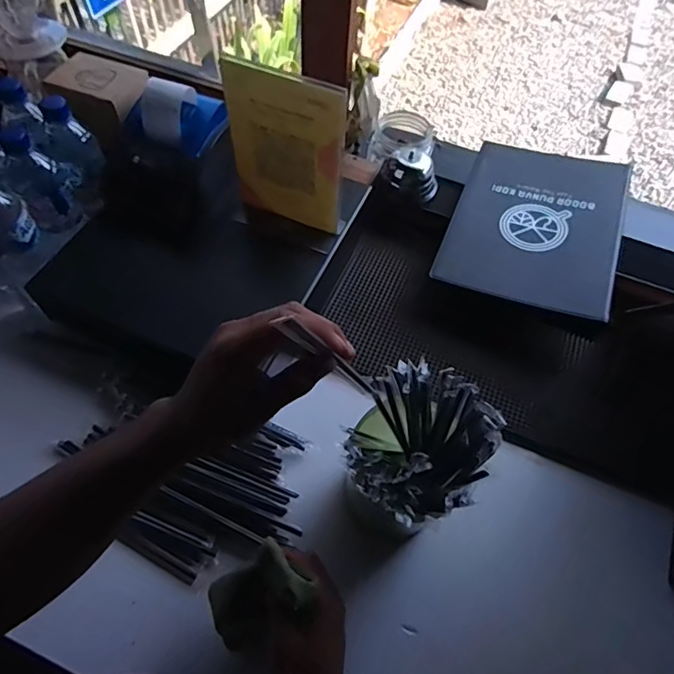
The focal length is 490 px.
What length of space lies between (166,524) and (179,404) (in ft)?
0.844

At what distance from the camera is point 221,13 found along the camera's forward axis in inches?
95.49

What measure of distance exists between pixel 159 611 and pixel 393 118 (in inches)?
31.48

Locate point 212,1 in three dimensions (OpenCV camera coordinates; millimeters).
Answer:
(-602, -1619, 2357)

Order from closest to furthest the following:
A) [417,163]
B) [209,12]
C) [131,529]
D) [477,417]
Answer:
[477,417] < [131,529] < [417,163] < [209,12]

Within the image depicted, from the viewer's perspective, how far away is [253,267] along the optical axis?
2.437ft

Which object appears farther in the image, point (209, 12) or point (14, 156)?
point (209, 12)

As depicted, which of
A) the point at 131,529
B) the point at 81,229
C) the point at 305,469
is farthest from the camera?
the point at 81,229

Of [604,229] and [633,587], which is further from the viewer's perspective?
[604,229]

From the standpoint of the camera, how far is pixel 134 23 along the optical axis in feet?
6.757

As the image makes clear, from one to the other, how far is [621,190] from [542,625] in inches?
24.33

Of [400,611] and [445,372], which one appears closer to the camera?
[445,372]

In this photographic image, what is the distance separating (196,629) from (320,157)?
0.541 metres

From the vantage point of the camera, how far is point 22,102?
62.2cm

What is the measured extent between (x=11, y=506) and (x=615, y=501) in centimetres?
64.9

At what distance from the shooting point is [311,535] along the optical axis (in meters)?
0.542

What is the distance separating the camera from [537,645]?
523mm

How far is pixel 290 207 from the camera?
0.678m

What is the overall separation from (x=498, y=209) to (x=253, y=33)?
2008 millimetres

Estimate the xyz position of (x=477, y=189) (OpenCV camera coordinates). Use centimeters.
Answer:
(22.0, -23.1, 76.6)

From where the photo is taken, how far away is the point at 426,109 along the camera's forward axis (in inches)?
103.00

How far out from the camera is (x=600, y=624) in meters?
0.525

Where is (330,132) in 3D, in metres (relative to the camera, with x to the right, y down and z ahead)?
(-0.007, -0.226, 0.540)
